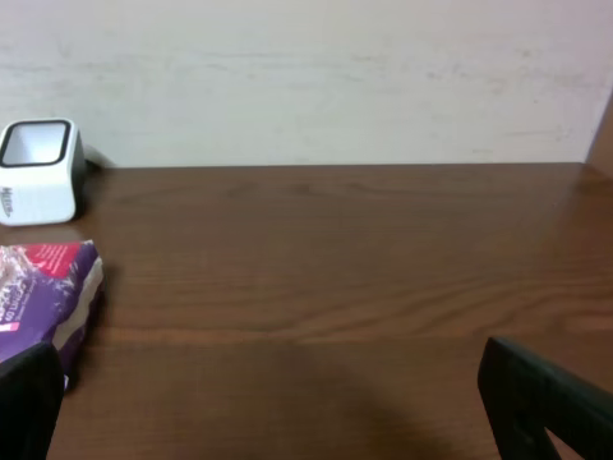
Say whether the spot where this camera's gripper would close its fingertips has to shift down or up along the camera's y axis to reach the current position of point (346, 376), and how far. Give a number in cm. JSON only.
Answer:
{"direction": "down", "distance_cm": 6.7}

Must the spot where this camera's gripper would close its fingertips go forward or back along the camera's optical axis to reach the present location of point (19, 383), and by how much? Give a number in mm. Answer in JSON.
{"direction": "back", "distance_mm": 21}

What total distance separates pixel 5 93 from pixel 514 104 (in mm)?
689

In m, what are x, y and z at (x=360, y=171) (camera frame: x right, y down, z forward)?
(0.075, -0.082, 0.595)

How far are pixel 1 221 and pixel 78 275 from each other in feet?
0.669

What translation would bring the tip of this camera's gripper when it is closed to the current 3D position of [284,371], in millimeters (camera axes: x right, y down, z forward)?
(-6, 65, 198)

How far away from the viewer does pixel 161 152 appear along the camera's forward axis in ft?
1.867

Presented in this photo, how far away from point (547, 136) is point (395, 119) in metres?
0.234

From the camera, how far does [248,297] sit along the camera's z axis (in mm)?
356

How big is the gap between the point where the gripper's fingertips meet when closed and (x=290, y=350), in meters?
0.221

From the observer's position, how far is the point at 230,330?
322 millimetres

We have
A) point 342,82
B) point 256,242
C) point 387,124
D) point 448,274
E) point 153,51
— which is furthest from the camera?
point 387,124

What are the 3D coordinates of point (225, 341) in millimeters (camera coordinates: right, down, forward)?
(-62, 85, 311)

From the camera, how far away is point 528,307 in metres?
0.370

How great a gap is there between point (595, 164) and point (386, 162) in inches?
12.14

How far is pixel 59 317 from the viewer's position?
0.255 meters

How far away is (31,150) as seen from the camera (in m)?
0.443

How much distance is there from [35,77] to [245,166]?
297 millimetres

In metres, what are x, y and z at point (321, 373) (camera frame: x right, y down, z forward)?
(0.010, 0.101, 0.293)

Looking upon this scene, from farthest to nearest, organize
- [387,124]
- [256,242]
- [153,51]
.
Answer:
[387,124], [153,51], [256,242]

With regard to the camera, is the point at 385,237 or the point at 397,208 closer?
the point at 385,237

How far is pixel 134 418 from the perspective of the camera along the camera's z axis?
0.251 meters

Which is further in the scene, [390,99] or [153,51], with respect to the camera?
[390,99]

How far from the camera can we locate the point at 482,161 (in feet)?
2.123

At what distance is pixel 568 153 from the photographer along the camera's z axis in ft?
2.171

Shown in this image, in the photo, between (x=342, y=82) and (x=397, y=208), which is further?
(x=342, y=82)

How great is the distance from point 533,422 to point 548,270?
14.99 inches
